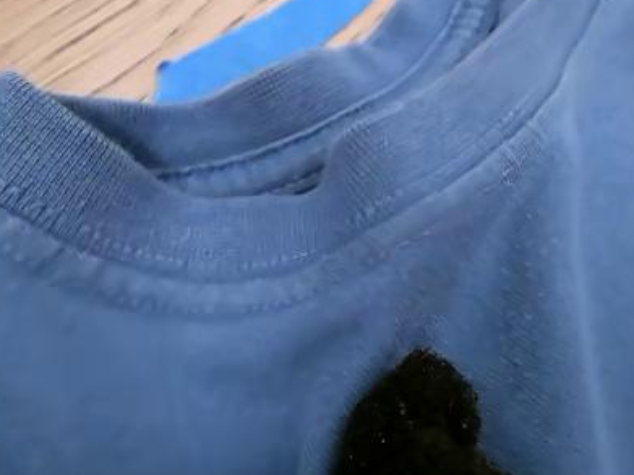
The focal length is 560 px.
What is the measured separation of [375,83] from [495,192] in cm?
2.9

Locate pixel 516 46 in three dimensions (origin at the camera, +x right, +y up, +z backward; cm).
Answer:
(3.9, 3.7, -10.5)

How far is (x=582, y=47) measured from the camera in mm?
109

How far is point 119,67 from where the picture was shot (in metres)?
0.11

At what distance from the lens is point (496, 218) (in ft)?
0.31

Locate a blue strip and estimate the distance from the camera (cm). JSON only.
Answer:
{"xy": [273, 39], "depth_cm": 11.5}

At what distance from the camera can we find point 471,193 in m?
0.09

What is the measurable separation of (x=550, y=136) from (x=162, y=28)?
0.08 metres

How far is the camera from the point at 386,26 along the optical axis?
0.370 feet

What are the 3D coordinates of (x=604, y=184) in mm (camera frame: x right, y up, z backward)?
(52, 10, -99)

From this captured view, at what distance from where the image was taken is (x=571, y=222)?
96 mm

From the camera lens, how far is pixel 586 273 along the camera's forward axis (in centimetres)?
9.3

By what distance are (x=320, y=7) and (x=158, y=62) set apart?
1.46 inches

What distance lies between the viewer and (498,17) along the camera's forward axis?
110 mm

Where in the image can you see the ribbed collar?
[245,201]
